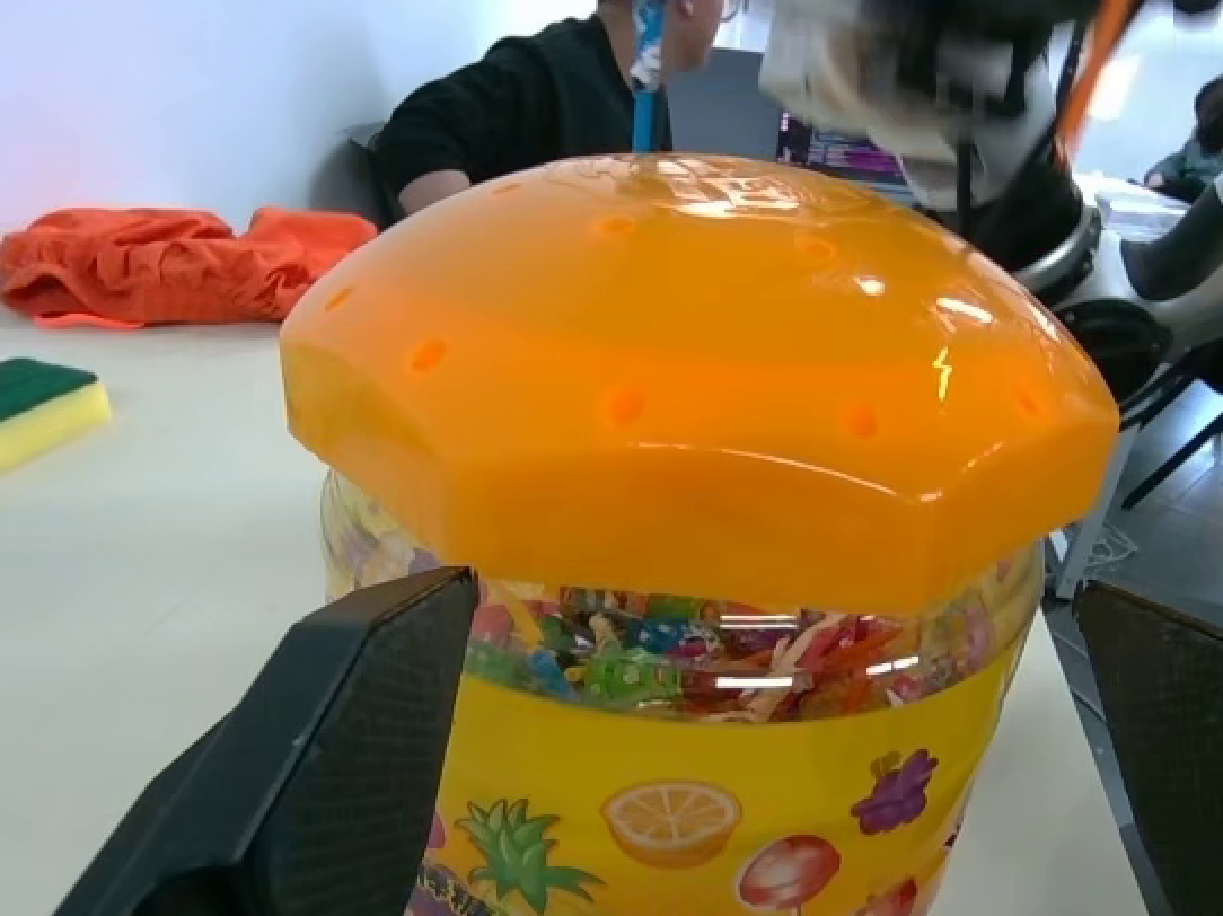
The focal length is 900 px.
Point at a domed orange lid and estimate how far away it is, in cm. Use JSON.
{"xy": [700, 377], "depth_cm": 9.8}
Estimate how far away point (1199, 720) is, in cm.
7.9
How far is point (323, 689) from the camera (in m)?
0.07
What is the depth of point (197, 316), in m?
0.66
